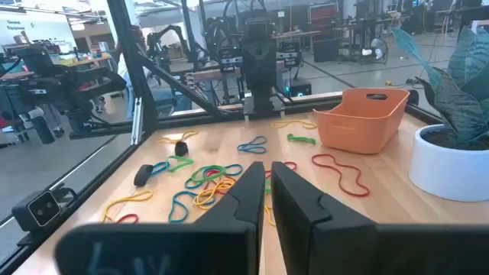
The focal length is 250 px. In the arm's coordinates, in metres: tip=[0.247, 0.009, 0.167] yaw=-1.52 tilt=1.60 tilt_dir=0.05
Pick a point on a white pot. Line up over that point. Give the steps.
White pot: pixel (448, 172)
Where the gripper would land: below the image
Gap right in the image ≈ 0.251 m
Gap up in the image ≈ 0.203 m
Image right, in the arm's axes = (cos(yaw), sin(yaw)) = (cos(-1.52), sin(-1.52)) = (0.051, -0.999)
Image up, in the arm's axes = (-sin(yaw), cos(yaw)) = (0.999, 0.051)
Move = gap right * image right + gap up * image up = 0.251 * (0.051, -0.999) + 0.203 * (0.999, 0.051) = (0.216, -0.240) m
New position = tip + move = (0.247, 0.009) + (0.216, -0.240) = (0.463, -0.231) m
Length of the move = sqrt(0.216^2 + (-0.240)^2) = 0.323 m
Lined up before the move (within 0.02 m)? 0.323 >= 0.02, so no
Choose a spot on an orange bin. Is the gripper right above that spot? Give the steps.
Orange bin: pixel (357, 127)
Where the gripper would land: below the image
Gap right in the image ≈ 0.181 m
Gap up in the image ≈ 0.330 m
Image right, in the arm's axes = (cos(yaw), sin(yaw)) = (cos(-1.52), sin(-1.52)) = (0.051, -0.999)
Image up, in the arm's axes = (-sin(yaw), cos(yaw)) = (0.999, 0.051)
Move = gap right * image right + gap up * image up = 0.181 * (0.051, -0.999) + 0.330 * (0.999, 0.051) = (0.339, -0.164) m
New position = tip + move = (0.247, 0.009) + (0.339, -0.164) = (0.586, -0.155) m
Length of the move = sqrt(0.339^2 + (-0.164)^2) = 0.377 m
Lined up (within 0.02 m)? 0.377 >= 0.02, so no
